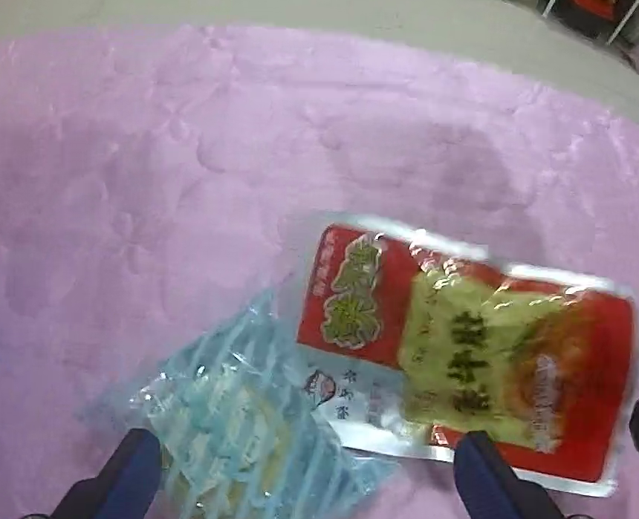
### In this picture, how far from the camera is the spot at pixel (601, 1)? (in cm) No need to be exact. Digits only.
108

### Find a light blue snack bag and give the pixel. If it isn't there, say 'unknown'.
(239, 445)

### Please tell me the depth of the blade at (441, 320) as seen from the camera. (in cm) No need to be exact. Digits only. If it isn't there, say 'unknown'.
unknown

